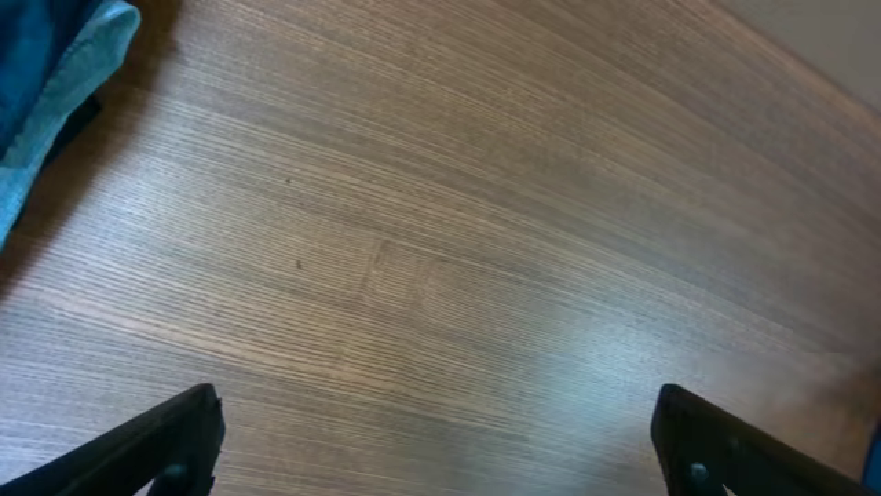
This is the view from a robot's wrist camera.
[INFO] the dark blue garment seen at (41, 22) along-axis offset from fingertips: 14 centimetres
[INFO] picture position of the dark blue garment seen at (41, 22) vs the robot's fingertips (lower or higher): higher
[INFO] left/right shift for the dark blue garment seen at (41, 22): left 17 centimetres
